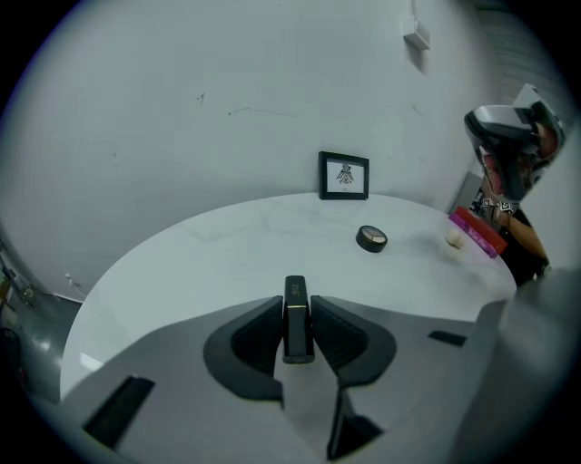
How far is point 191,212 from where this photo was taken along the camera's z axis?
29.7 cm

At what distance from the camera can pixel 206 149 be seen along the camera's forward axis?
232 millimetres

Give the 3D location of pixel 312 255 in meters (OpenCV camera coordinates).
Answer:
(0.028, 0.033, 0.182)

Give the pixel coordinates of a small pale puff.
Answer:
[454,238]

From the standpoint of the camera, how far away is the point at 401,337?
0.042 meters

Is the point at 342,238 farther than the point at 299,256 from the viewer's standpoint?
Yes

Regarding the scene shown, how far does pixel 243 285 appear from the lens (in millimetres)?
138

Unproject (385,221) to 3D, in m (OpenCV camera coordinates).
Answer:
(0.209, -0.021, 0.273)

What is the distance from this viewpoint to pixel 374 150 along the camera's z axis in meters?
0.324

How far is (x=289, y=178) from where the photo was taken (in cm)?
31.9

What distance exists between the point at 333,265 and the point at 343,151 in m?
0.295

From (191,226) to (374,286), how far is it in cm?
29.4

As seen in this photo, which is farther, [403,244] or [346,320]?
[403,244]

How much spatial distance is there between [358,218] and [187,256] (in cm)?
30.7

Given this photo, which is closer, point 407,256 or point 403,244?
point 407,256

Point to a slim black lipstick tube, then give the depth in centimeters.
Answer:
[295, 312], 10.5 centimeters

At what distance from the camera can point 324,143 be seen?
0.946 ft

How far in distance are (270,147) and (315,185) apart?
0.485ft

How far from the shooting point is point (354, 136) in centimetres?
29.0
